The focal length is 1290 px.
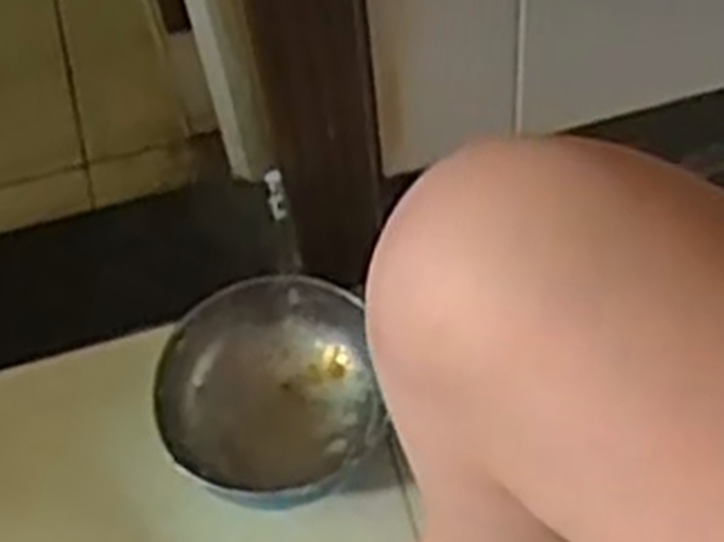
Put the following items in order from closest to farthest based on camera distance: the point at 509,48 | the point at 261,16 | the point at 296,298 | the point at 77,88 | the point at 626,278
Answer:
the point at 626,278
the point at 261,16
the point at 509,48
the point at 296,298
the point at 77,88

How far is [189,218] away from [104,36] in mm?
172

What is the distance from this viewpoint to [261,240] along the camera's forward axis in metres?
0.94

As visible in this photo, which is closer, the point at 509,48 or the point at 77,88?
the point at 509,48

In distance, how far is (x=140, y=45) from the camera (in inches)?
38.51

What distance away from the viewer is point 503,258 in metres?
0.35

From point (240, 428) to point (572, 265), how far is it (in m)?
0.51

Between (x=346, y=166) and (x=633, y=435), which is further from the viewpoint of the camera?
(x=346, y=166)

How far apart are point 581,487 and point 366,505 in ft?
1.48

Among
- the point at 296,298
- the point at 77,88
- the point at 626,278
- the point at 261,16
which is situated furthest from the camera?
the point at 77,88

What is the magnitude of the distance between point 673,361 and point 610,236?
3.8cm

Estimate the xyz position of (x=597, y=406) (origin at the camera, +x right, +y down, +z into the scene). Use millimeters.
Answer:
(66, 38, 358)

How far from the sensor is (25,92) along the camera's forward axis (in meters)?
1.03

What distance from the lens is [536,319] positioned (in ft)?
1.15

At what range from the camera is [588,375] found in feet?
1.16

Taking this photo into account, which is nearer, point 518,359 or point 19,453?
point 518,359

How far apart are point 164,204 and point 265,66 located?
25.8cm

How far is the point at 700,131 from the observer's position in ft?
2.78

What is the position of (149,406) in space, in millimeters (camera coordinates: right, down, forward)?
(-133, 85, 823)

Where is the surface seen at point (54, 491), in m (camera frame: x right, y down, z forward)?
(-0.191, 0.138, 0.824)

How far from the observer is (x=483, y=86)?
777 millimetres

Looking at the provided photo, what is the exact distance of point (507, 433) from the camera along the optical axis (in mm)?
376

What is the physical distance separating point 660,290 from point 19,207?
2.355ft
